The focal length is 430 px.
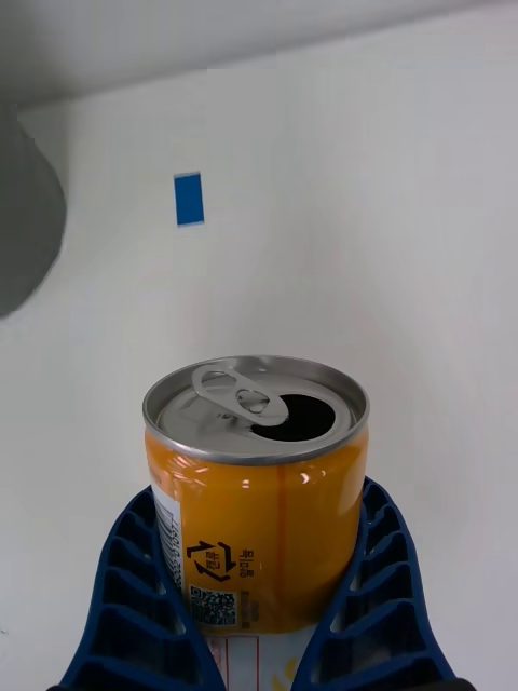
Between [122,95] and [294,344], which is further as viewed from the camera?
[122,95]

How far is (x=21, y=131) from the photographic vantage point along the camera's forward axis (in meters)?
0.259

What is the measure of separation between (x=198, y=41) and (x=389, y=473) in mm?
320

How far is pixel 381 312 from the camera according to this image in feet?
0.861

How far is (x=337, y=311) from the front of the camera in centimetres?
26.6

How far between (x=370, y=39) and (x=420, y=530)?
0.329 m

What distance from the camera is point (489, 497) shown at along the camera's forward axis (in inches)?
9.33

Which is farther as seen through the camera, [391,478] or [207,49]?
[207,49]

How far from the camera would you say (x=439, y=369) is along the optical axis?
0.253 m

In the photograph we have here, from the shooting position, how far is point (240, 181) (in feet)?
0.949

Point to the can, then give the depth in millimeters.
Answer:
(256, 486), 87 millimeters

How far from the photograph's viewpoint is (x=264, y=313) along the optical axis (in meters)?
0.271

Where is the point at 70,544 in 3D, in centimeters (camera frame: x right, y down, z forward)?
(-11.3, 12.1, 25.9)

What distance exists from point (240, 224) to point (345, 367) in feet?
0.386

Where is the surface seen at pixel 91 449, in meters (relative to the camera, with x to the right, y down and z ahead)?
(-0.104, 0.064, 0.268)

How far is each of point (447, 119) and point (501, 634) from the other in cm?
31.2

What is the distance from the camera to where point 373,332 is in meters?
0.261

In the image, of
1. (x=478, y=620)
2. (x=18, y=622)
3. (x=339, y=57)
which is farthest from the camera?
(x=339, y=57)
